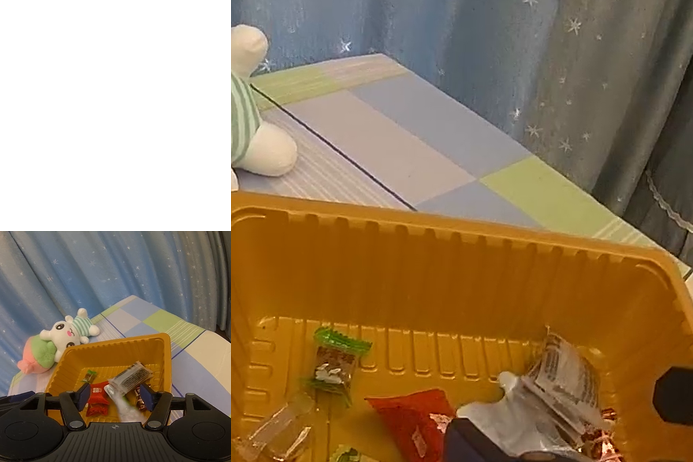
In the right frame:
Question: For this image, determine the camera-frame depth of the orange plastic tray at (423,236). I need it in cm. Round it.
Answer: 31 cm

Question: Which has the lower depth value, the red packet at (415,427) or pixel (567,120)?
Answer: The red packet at (415,427)

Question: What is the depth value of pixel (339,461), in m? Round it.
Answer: 0.26 m

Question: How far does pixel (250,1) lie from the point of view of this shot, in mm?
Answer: 556 mm

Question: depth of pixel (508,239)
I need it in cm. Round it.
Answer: 32 cm

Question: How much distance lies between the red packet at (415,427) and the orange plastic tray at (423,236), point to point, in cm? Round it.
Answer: 10 cm

